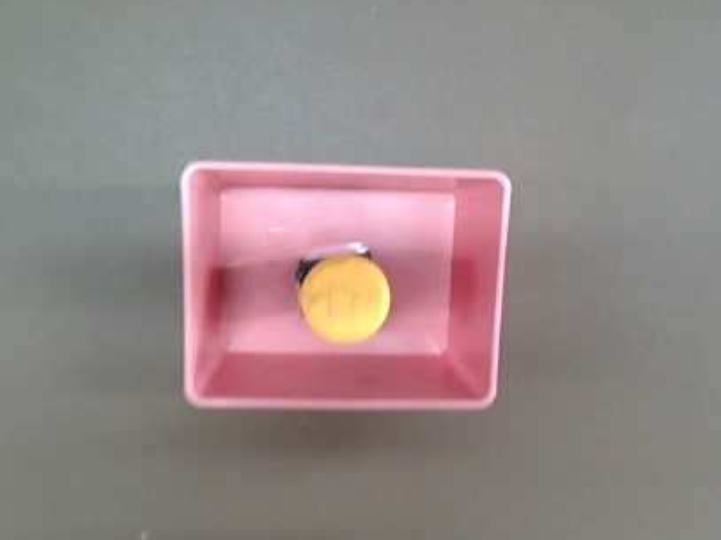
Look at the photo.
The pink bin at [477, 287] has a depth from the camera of 0.342 meters.
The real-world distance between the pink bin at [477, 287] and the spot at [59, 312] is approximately 0.222 meters.
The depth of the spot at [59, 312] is 0.365 meters.
